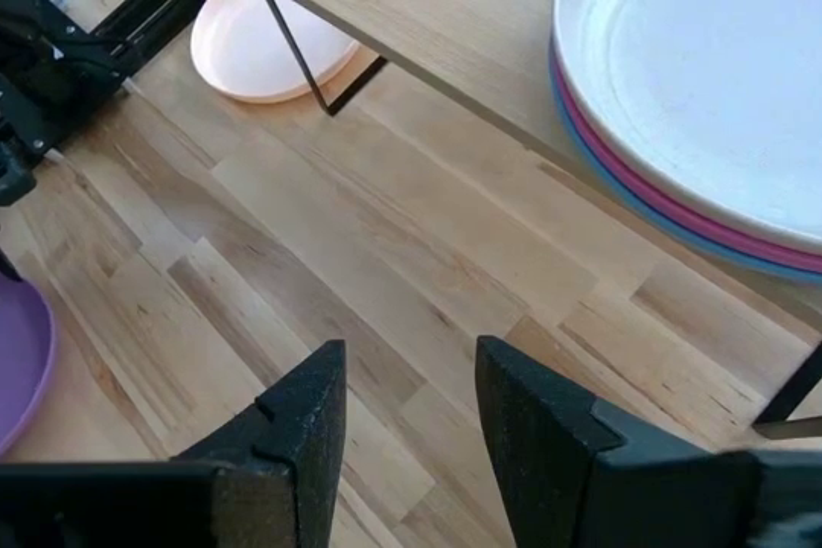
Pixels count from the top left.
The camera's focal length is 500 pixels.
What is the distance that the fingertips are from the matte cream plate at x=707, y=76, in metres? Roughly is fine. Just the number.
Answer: 0.18
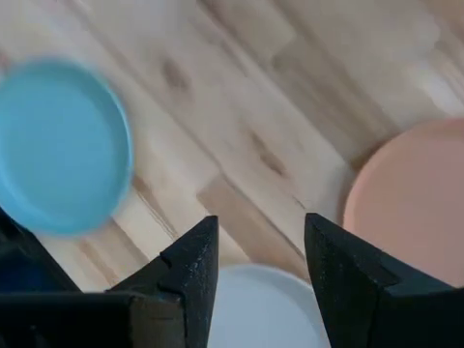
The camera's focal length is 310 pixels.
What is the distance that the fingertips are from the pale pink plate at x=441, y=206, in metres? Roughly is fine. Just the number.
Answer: 0.24
